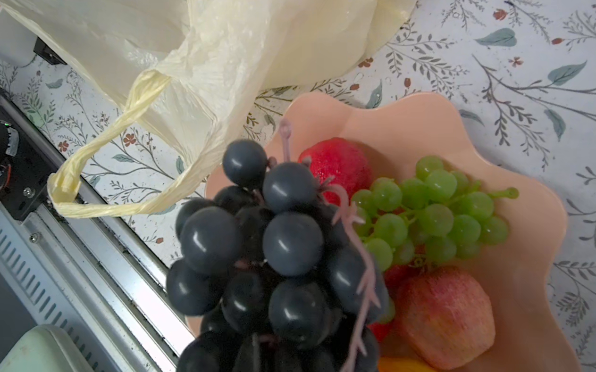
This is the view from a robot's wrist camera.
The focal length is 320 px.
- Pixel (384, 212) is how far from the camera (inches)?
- 8.3 inches
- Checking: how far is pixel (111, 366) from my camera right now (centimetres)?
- 28.8 centimetres
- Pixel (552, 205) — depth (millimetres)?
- 212 millimetres
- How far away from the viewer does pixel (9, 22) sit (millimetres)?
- 365 millimetres
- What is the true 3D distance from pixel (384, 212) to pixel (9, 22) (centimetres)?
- 49.4 centimetres
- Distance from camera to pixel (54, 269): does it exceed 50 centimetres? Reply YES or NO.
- NO
